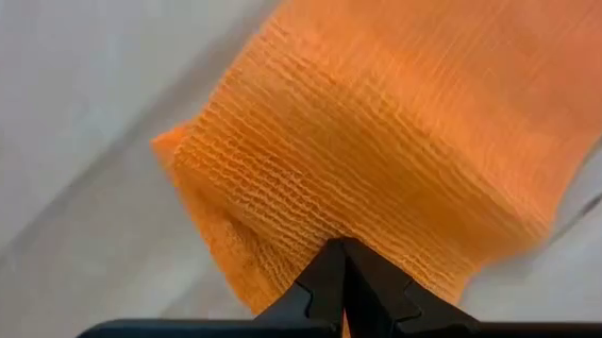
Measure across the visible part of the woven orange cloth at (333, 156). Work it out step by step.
Real span ~ 14.3 cm
Edges: (160, 156), (584, 156)
Apparent span = 584 - 160 = 424 px
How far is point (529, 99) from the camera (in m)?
0.115
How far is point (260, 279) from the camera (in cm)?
11.6
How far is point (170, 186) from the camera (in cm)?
11.0
